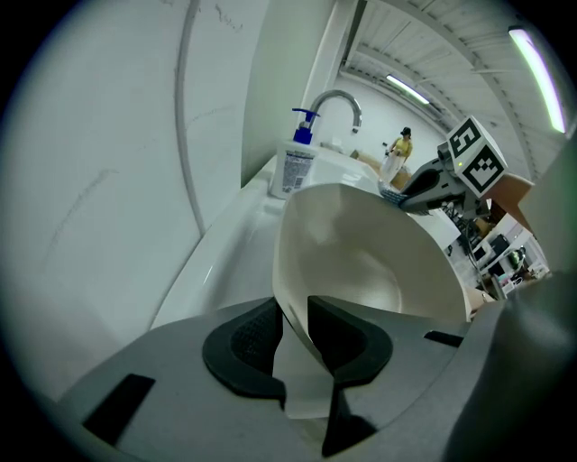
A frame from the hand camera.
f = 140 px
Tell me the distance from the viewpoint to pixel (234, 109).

4.3 in

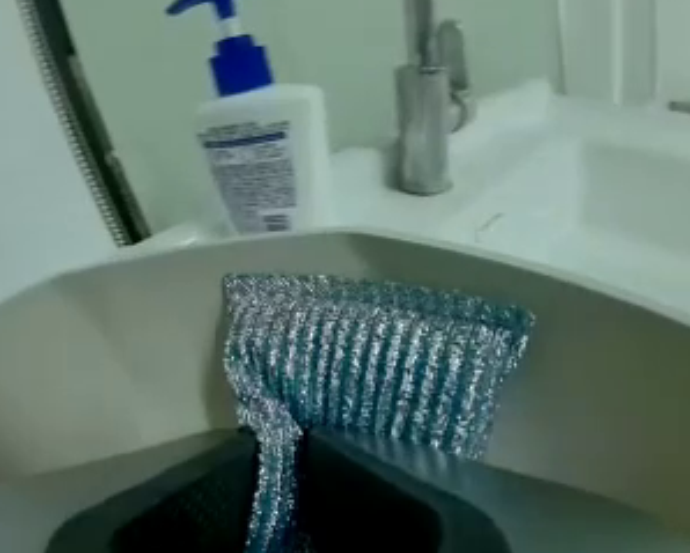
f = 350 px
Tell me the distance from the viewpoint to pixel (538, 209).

14.2 in

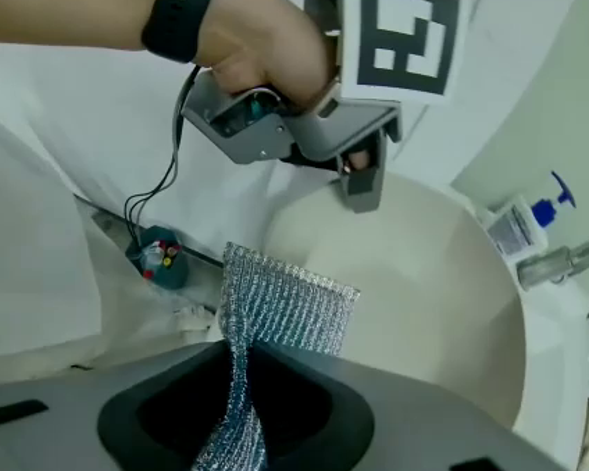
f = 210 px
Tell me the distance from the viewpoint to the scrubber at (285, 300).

4.4 in

